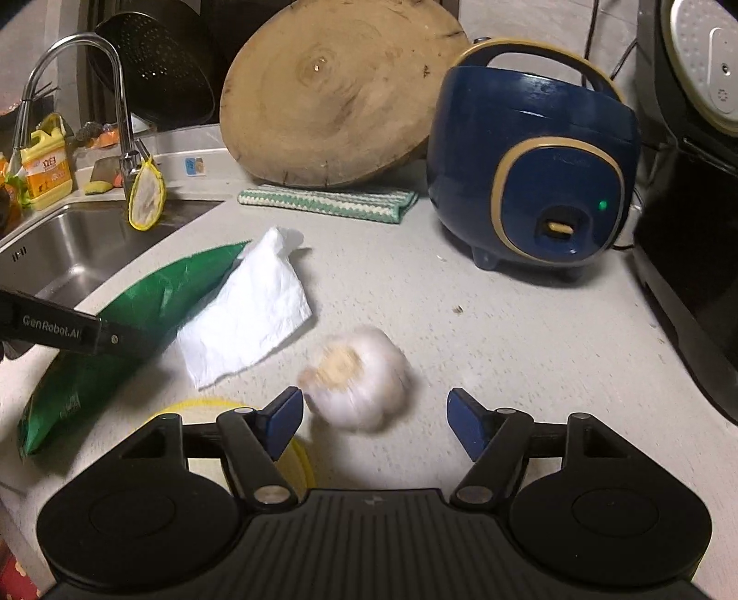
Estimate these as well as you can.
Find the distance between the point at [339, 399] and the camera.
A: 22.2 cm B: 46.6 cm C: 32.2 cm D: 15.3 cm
D: 15.3 cm
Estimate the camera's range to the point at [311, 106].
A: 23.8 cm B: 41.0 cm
B: 41.0 cm
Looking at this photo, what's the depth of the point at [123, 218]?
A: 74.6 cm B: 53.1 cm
B: 53.1 cm
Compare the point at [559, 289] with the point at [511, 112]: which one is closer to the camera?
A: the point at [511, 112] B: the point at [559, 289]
A: the point at [511, 112]
